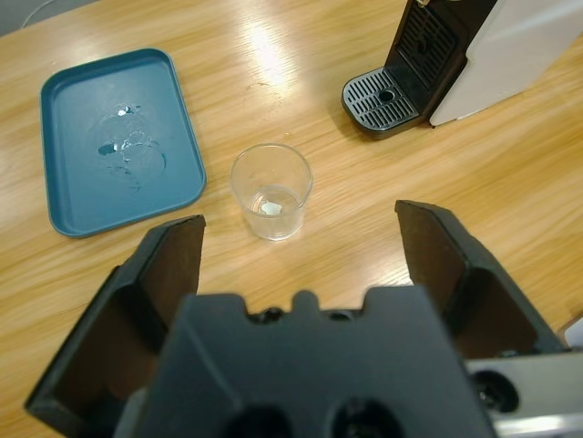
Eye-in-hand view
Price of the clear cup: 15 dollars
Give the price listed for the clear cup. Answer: 15 dollars
How far back from the lens is pixel column 335, row 182, in metres? Answer: 0.326
From the camera, how far is pixel column 106, row 320, in metres? Answer: 0.067
Let me know the depth of the cup located at column 271, row 190. Answer in metres. Answer: 0.320
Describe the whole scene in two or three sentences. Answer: A dark two-fingered gripper reaches over a light wood-grain surface toward a clear cup. A blue tray with some wet-looking marks on it lies to the left, and part of a black and white machine with a slotted drip tray stands at the upper right.
farther from camera: pixel column 164, row 57 or pixel column 565, row 285? Answer: pixel column 164, row 57
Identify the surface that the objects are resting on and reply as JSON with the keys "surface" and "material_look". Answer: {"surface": "tabletop", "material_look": "light wood grain"}
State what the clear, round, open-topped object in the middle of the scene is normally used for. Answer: Holding drinks
